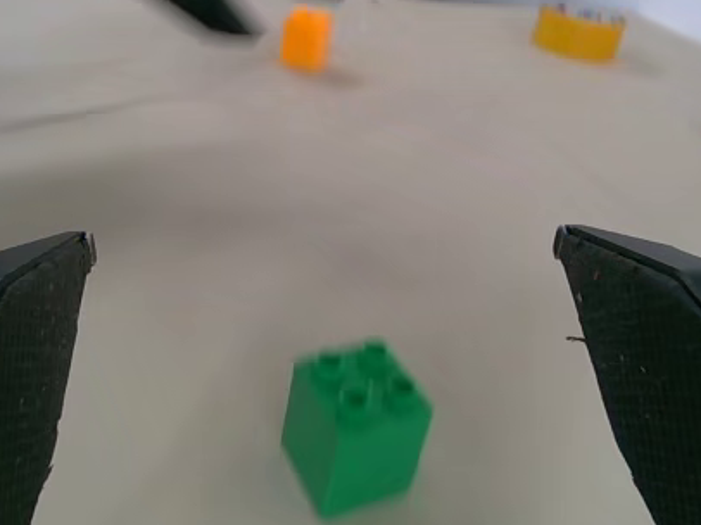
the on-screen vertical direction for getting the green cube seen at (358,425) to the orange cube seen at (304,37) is up
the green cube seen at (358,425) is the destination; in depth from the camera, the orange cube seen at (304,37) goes closer
